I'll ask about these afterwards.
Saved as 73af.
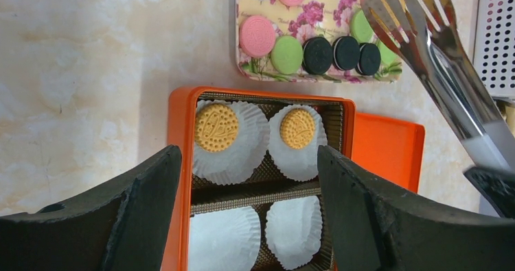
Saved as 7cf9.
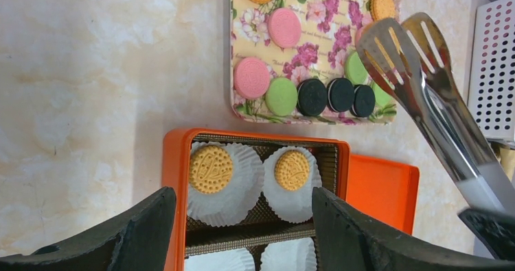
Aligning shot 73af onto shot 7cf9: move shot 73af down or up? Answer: down
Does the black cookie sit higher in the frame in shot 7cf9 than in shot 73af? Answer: no
